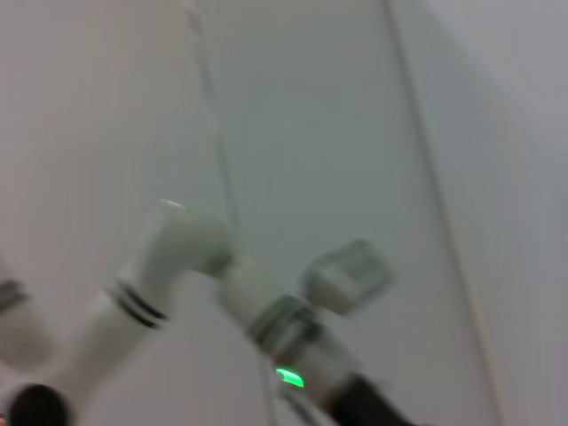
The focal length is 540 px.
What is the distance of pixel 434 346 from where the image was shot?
0.821 meters

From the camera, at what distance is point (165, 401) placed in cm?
72.2
